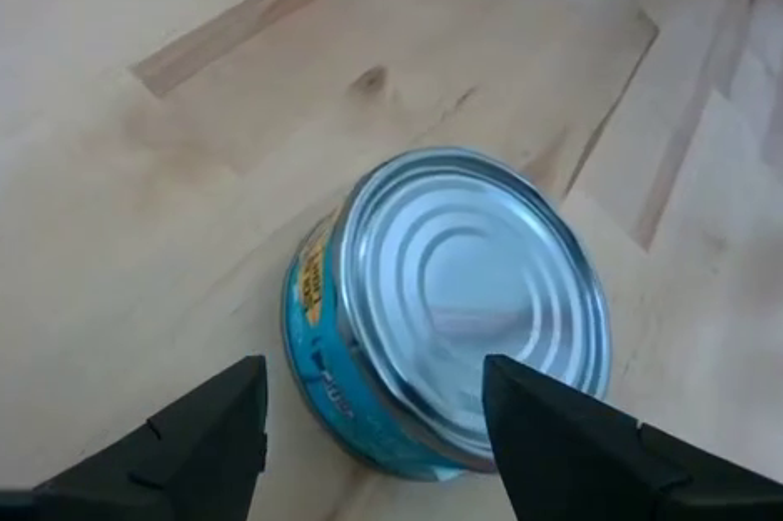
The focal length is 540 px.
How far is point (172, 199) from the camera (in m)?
0.141
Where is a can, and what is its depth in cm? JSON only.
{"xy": [443, 278], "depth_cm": 12.9}
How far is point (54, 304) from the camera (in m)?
0.121
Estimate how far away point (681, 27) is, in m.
0.312
